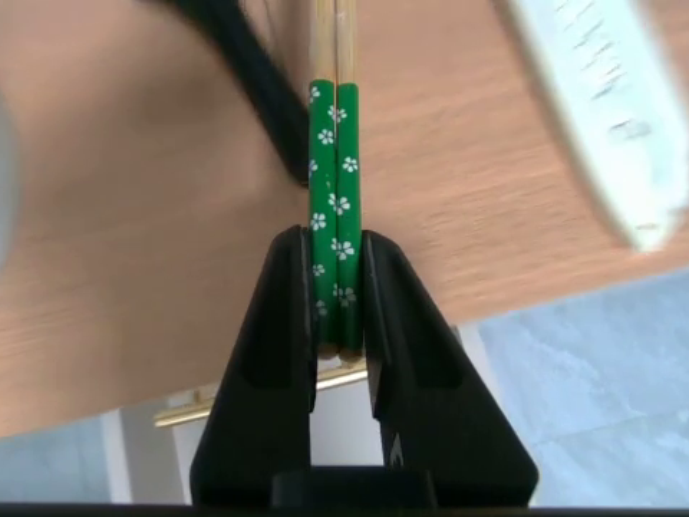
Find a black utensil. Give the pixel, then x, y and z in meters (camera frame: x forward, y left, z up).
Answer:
(253,69), at (0.199, 0.039, 0.081)

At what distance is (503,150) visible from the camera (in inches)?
7.88

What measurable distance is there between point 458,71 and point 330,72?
0.09 meters

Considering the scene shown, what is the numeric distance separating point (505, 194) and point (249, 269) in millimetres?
108

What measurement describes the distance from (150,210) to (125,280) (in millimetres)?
32

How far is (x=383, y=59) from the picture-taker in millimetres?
211

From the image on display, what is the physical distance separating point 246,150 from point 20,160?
100 millimetres

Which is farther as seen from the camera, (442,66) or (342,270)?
(442,66)

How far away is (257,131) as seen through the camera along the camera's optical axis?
205 mm

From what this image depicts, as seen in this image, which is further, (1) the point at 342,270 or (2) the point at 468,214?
(2) the point at 468,214

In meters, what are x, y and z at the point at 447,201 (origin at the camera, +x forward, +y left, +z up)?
(0.195, -0.041, 0.023)

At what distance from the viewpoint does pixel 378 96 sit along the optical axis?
20.7cm

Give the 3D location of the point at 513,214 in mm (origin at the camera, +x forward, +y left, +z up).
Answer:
(195, -67, 18)

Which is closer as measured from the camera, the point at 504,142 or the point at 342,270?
the point at 342,270

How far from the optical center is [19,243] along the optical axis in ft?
0.62

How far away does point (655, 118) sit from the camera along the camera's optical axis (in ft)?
0.67

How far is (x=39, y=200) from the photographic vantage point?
193 millimetres

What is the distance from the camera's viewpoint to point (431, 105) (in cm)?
20.6

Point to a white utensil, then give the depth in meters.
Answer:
[602, 117], 0.202 meters
